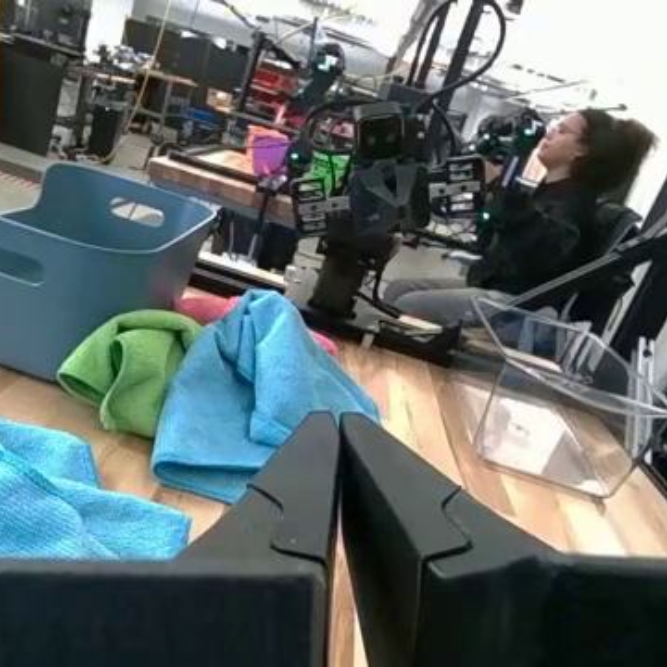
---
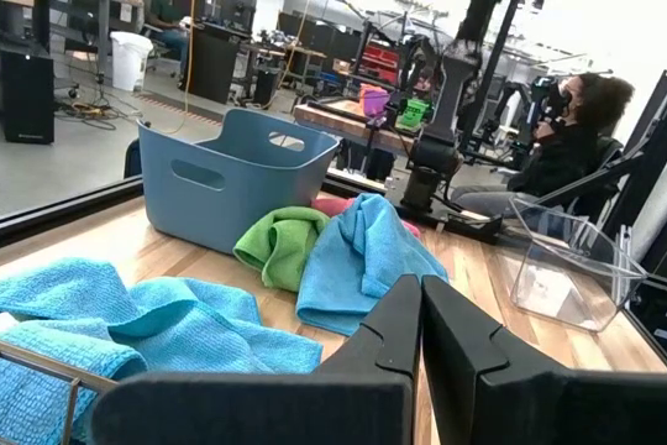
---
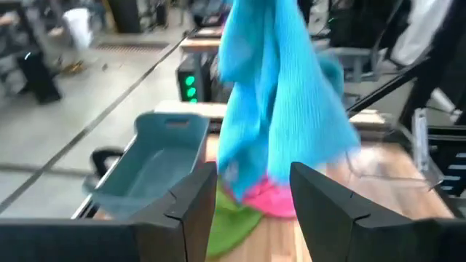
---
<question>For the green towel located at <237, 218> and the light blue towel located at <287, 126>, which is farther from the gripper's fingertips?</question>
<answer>The green towel</answer>
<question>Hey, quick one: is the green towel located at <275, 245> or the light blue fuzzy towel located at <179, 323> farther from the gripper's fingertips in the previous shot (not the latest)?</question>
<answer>The green towel</answer>
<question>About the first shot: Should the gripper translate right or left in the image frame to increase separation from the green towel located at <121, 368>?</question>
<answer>Right</answer>
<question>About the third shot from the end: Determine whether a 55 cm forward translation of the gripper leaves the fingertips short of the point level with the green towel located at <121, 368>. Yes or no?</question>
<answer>No</answer>
